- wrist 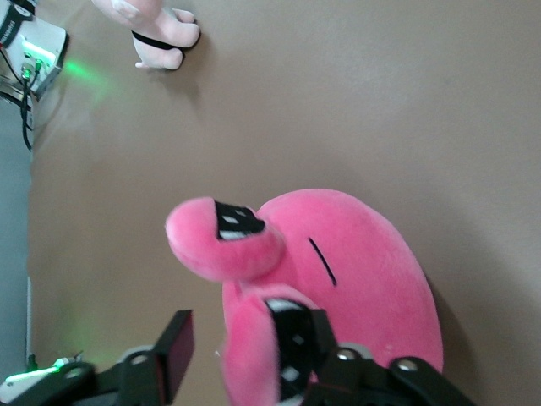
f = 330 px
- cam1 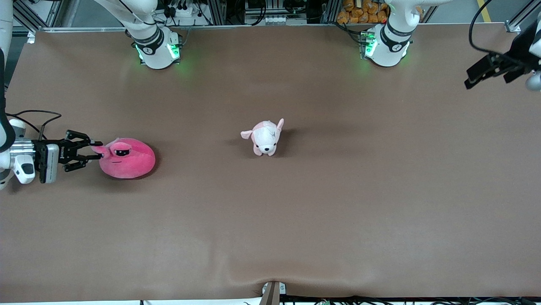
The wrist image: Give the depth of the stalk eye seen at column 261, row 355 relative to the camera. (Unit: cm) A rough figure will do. 14 cm
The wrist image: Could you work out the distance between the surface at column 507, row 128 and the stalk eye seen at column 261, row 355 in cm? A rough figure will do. 27 cm
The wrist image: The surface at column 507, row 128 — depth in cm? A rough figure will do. 27 cm
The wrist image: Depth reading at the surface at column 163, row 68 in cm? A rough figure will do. 62 cm
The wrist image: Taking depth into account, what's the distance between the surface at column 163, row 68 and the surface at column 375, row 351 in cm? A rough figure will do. 62 cm
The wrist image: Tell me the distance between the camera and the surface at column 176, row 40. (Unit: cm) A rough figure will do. 55 cm
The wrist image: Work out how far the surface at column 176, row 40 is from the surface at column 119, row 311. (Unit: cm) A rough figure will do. 46 cm
